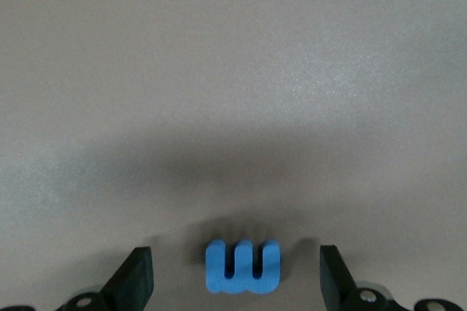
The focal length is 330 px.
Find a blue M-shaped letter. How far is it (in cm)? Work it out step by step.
Location: (245, 278)
Edge pixels: (206, 266), (279, 266)
Span in the image = 279 - 206 = 73 px
Real span ≈ 3.6 cm
Depth = focal length * real span / span in the image = 330 * 3.6 / 73 = 16.3 cm
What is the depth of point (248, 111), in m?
0.165
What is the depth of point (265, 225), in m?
0.167
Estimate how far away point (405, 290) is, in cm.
16.6
